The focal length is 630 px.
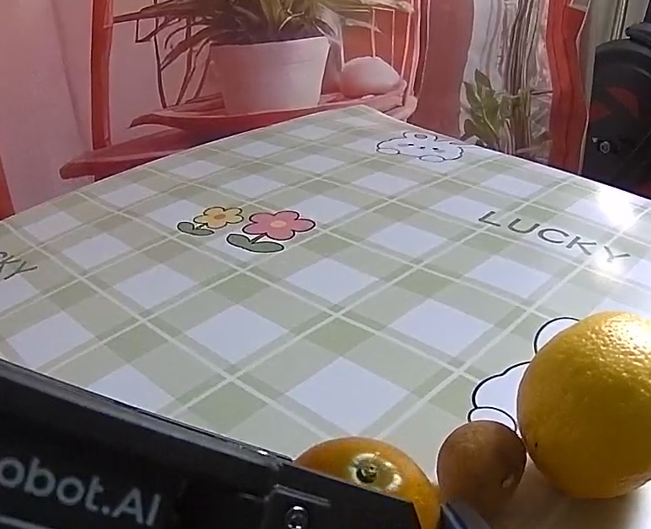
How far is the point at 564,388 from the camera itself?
161mm

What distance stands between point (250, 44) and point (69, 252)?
39.3cm

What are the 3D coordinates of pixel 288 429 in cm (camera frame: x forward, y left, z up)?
(21.1, 1.3, -5.6)

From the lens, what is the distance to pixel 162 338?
0.263 metres

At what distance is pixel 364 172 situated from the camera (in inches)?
17.22

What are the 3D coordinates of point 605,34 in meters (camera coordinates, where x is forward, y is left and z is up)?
(1.183, -0.578, 0.510)

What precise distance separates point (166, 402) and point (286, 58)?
529 mm

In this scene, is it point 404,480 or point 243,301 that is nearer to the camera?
point 404,480

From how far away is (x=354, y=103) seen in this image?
0.719m

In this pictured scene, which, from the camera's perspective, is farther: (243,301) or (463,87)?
(463,87)

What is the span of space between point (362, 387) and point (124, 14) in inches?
20.43

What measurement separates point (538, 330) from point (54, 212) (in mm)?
319

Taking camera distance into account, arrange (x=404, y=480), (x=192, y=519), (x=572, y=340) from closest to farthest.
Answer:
1. (x=192, y=519)
2. (x=404, y=480)
3. (x=572, y=340)

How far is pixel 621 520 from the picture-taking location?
0.165m

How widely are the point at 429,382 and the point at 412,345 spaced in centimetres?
2.5

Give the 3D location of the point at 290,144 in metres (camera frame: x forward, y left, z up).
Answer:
(0.503, 0.028, 0.098)

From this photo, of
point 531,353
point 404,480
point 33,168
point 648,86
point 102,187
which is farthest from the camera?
point 648,86

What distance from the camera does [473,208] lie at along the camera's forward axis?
379 millimetres

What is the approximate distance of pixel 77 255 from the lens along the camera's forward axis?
1.116 feet

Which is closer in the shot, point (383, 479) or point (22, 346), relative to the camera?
point (383, 479)

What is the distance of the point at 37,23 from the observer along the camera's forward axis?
0.545 metres

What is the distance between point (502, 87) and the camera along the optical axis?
95.8cm

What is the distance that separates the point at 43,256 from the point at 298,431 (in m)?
0.216
